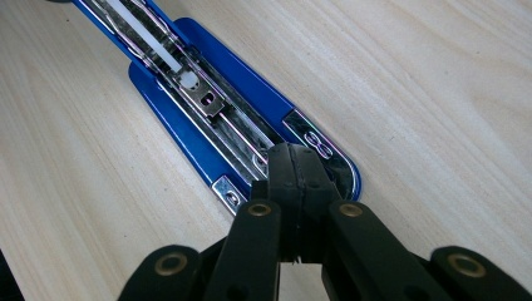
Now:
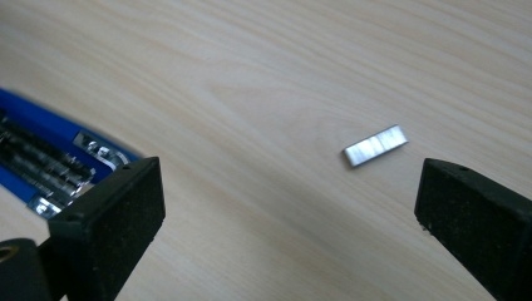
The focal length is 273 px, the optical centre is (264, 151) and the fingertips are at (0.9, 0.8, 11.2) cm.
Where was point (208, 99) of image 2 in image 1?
[467, 112]
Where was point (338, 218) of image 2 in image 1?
out of view
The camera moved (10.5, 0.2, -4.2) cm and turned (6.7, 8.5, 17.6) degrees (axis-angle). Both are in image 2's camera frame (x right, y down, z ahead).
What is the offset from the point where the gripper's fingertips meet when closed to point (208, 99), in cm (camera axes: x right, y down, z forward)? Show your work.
Same point in image 1: (467, 112)
Lens distortion: small
Without the rotation = (467, 112) rotated by (-6.7, -8.5, -17.6) degrees = (393, 98)
Disparity in x = 393 − 208 = 185 px
Pixels from centre = 393 − 264 = 129 px
Depth = (focal length × move right − pixels from centre × move ahead) ÷ disparity = (273 × 10.5 − 129 × (-4.2)) ÷ 185 = (2866.5 − (-541.8)) ÷ 185 = 3408.3 ÷ 185 = 18.4 cm
Right of the camera = (x − centre x) × depth ÷ focal length = (208 − 264) × 18.4 ÷ 273 = -3.8 cm
Down from the camera = (y − centre y) × depth ÷ focal length = (99 − 151) × 18.4 ÷ 273 = -3.5 cm
Offset = (right, down, depth) − fingertips = (-3.8, -3.5, 18.4) − (0.9, 0.8, 11.2) = (-4.7, -4.3, 7.2) cm
Between the fingers? no
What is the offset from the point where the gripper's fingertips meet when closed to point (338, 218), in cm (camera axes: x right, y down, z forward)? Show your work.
Same point in image 1: out of view, so can't triangulate
Estimated depth ≈ 15.9 cm
Right of the camera = (x − centre x) × depth ÷ focal length = (338 − 264) × 15.9 ÷ 273 = 4.3 cm
Down from the camera = (y − centre y) × depth ÷ focal length = (218 − 151) × 15.9 ÷ 273 = 3.9 cm
Offset = (right, down, depth) − fingertips = (4.3, 3.9, 15.9) − (0.9, 0.8, 11.2) = (3.4, 3.1, 4.7) cm
Between the fingers? no
